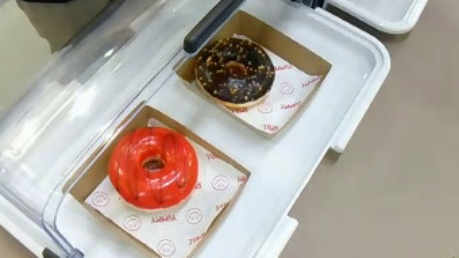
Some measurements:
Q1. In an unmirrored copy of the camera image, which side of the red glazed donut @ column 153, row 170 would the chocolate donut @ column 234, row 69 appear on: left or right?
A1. Right

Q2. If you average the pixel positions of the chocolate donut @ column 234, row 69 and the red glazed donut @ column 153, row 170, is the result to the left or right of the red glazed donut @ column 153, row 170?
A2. Right

